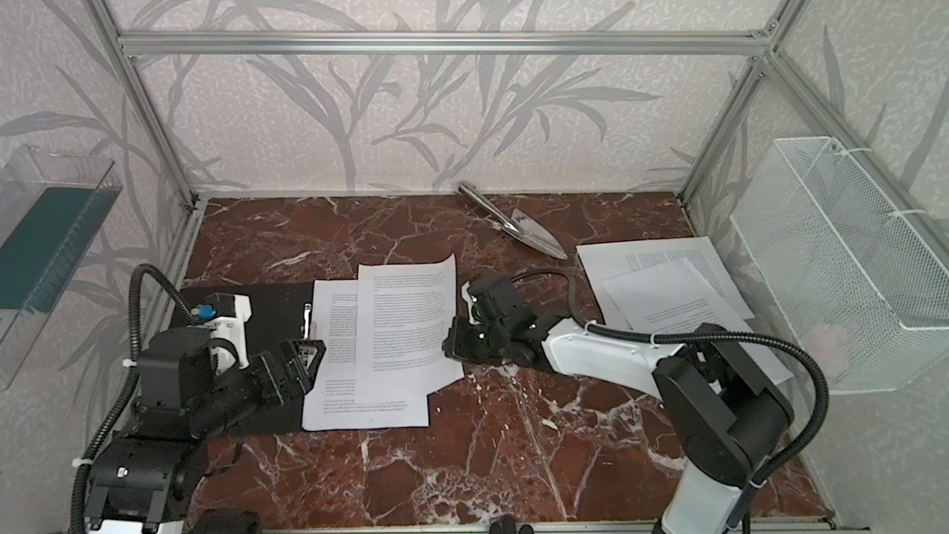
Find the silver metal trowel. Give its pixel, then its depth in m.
(515, 223), 1.177 m
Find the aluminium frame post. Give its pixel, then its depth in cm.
(174, 166), 117.4 cm
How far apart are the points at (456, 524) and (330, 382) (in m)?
0.31
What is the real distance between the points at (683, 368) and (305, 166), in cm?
93.0
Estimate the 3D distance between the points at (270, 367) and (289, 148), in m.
0.69
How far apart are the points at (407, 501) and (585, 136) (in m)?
0.83
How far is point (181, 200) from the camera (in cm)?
124.1
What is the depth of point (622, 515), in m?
0.81
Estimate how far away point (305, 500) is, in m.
0.82
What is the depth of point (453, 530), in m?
0.81
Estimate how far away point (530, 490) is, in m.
0.83
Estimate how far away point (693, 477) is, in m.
0.57
